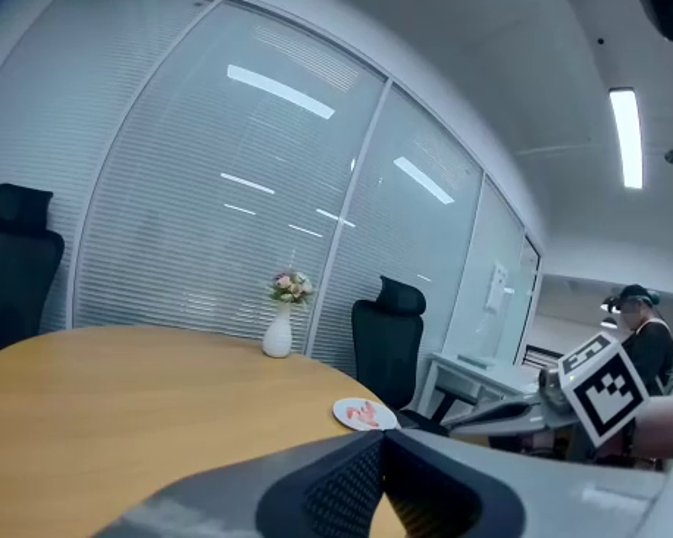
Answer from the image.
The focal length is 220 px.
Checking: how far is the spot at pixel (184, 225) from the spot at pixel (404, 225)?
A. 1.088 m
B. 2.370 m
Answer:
A
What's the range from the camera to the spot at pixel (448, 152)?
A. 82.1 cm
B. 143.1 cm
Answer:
B
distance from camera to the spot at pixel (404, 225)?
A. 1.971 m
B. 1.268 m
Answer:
B
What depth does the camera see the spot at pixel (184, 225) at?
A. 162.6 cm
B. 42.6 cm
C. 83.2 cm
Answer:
C
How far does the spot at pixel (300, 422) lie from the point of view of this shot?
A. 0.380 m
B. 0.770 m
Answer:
A
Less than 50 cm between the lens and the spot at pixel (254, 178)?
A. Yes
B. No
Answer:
B
